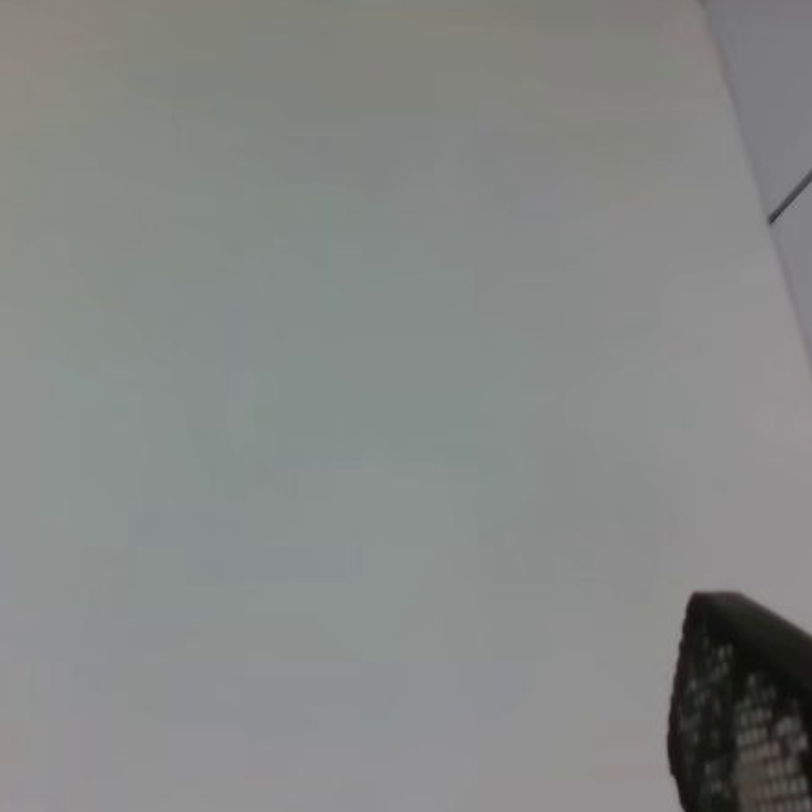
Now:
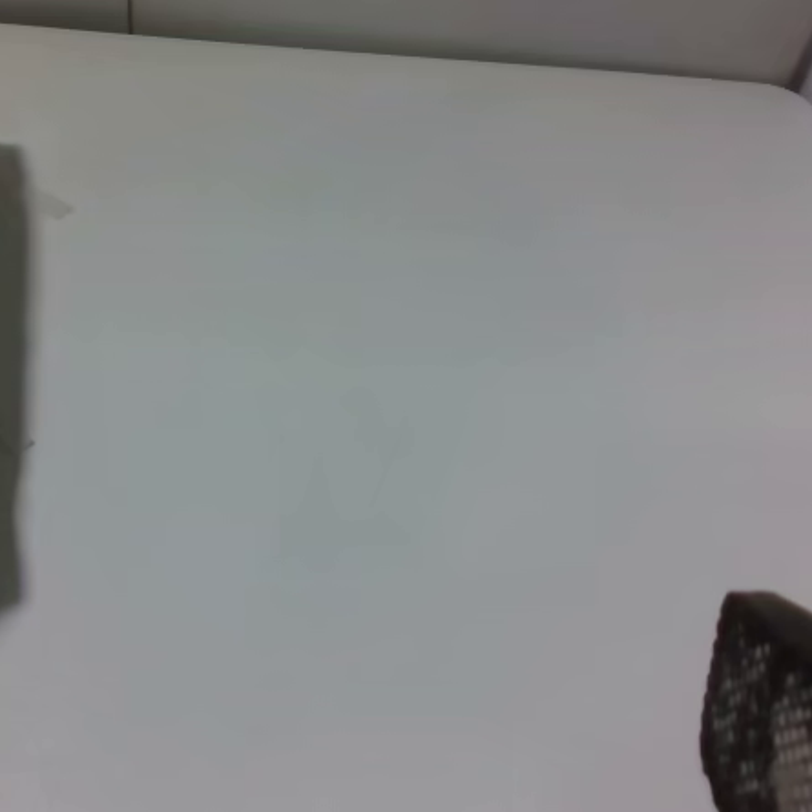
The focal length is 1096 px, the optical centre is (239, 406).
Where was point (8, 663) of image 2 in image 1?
out of view
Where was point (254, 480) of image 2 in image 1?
[63, 511]
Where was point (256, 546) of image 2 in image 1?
[66, 596]
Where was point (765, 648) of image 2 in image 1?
on the gripper
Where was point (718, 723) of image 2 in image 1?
on the gripper
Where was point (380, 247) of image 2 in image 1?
[206, 190]
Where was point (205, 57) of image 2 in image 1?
out of view
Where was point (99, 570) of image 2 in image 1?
out of view
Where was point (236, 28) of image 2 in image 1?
out of view
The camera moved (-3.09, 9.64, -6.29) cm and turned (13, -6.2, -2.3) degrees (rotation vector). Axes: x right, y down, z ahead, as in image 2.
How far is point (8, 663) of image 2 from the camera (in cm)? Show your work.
Same point in image 1: out of view, so can't triangulate
Estimated depth: about 38.8 cm
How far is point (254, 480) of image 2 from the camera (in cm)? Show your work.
Same point in image 1: (63, 511)
Lens distortion: small
With the camera's turn undone = (63, 511) rotated by (-13, 6.2, 2.3) degrees = (169, 764)
Parallax in y = 764 - 480 = 284 px
Pixels from centre = 764 - 406 = 358 px
Depth = (focal length * move down - pixels from centre * move ahead) / parallax = (1096 * 9.64 - 358 * (-6.29)) / 284 = (10565.44 - (-2251.82)) / 284 = 12817.26 / 284 = 45.1 cm
